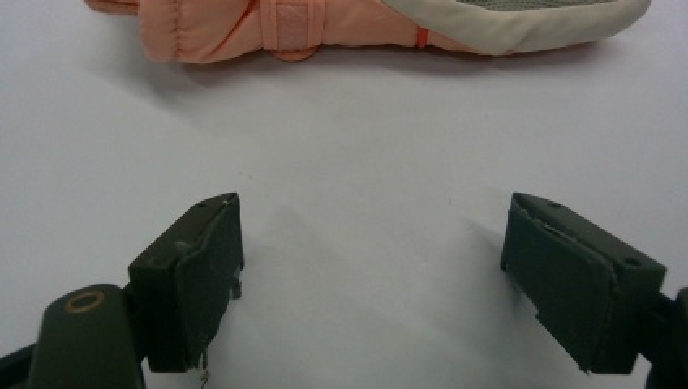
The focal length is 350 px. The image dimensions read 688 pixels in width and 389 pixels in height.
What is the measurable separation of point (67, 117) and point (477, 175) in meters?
0.171

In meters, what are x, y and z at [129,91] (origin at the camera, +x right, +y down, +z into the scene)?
(-0.094, -0.046, 0.154)

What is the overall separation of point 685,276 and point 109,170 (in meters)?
0.215

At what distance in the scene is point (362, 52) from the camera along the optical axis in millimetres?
172

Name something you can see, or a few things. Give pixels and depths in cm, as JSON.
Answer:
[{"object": "glove", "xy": [365, 25], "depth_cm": 15.5}]

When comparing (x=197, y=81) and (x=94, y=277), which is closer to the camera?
(x=94, y=277)

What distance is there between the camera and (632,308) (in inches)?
2.43

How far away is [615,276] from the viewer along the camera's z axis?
0.061 metres

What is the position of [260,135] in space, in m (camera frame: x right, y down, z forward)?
(-0.034, -0.025, 0.146)

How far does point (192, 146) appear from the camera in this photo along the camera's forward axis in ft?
0.466

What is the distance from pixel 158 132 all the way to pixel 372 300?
0.358 ft

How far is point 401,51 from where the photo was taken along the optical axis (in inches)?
6.86

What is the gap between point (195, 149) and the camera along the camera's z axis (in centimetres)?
14.1

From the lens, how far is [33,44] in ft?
0.533

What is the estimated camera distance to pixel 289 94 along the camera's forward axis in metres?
0.157

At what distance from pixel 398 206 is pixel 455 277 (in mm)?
32

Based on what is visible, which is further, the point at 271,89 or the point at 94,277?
the point at 271,89
